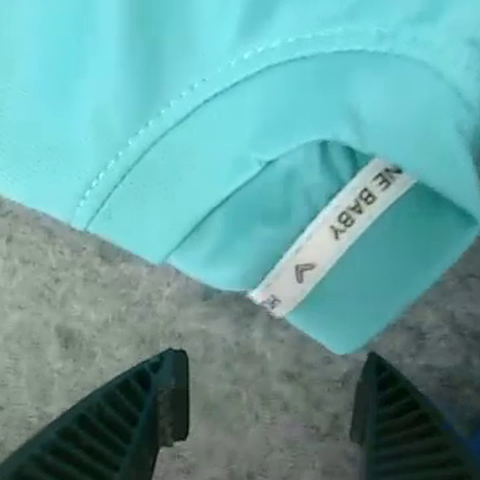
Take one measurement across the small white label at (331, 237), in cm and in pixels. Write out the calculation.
Physical size ≈ 1.1 cm
Opposite edges: (313, 220), (346, 252)
Size in pixels = √((346 - 313)² + (252 - 220)²) = 46 px
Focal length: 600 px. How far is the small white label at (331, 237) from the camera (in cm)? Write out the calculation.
Depth = focal length · physical size / size in pixels = 600 · 1.1 / 46 = 14.3 cm
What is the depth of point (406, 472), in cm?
9.3
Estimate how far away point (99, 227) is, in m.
0.15
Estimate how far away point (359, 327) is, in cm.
15.0
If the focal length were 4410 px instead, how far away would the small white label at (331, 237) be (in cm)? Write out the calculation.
Depth = focal length · physical size / size in pixels = 4410 · 1.1 / 46 = 105.5 cm
